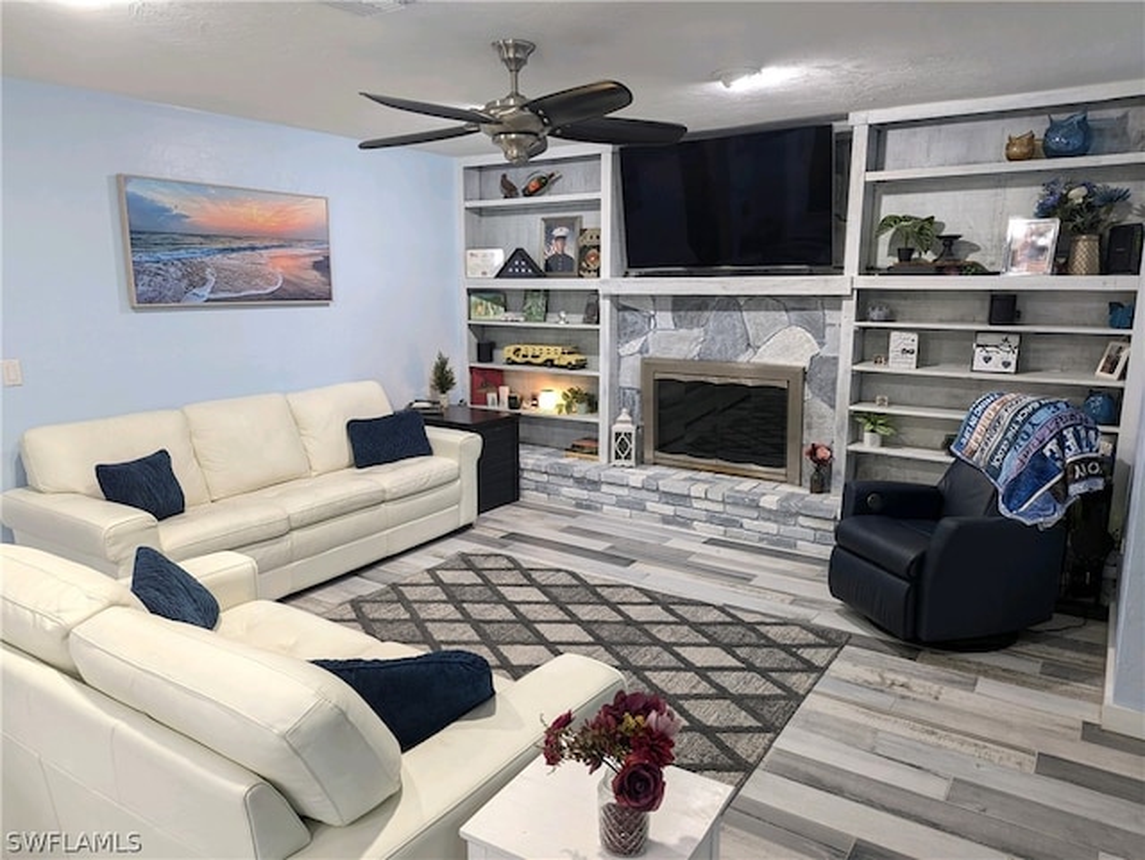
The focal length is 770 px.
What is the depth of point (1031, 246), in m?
3.988
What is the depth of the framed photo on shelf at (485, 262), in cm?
602.0
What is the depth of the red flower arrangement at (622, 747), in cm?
142.5
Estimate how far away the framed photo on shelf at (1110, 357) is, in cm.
385.4
